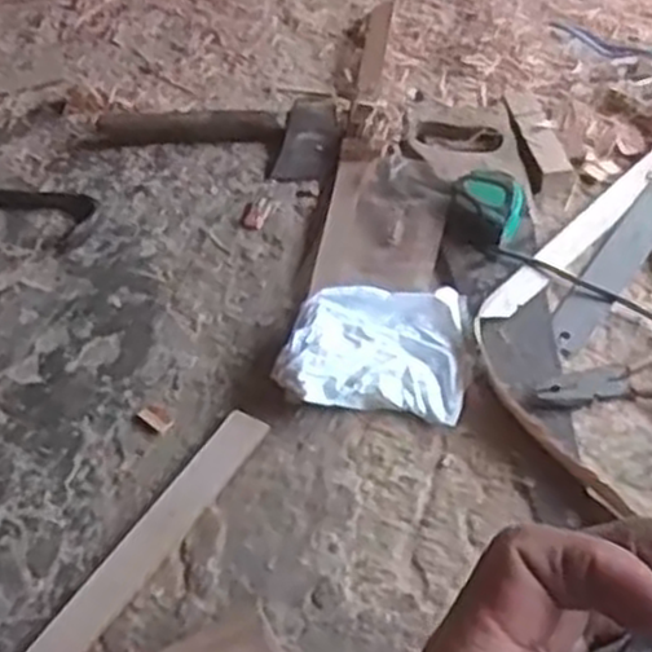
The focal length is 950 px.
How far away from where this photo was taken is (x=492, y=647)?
0.248 meters

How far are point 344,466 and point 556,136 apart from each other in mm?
443

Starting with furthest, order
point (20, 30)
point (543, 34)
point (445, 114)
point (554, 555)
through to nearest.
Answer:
point (20, 30) → point (543, 34) → point (445, 114) → point (554, 555)

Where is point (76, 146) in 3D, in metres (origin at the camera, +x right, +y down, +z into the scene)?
(-0.291, -0.210, 1.103)

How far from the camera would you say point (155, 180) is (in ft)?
3.449

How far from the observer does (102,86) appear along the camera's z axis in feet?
3.834

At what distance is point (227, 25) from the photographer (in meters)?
1.243

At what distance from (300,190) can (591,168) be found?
0.307m

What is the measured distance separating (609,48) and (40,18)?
2.556 ft

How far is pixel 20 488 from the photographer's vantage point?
805 millimetres

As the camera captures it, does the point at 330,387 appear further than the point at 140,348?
No

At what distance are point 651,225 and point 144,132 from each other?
571 mm

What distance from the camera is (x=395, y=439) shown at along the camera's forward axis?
31.49 inches

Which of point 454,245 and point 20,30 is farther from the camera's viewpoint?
point 20,30

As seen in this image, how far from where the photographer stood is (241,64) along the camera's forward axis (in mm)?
1185

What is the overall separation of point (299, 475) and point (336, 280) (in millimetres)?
210

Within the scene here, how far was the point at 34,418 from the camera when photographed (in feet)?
2.792

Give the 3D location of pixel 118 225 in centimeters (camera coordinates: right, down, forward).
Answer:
(-22.0, -10.7, 100.6)

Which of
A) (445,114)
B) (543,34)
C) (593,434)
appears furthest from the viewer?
(543,34)

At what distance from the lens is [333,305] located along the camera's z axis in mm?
853

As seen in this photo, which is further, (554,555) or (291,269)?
(291,269)

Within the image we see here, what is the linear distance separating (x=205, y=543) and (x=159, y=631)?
2.81 inches

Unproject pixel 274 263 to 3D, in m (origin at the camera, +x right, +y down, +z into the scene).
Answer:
(-0.051, -0.063, 0.947)
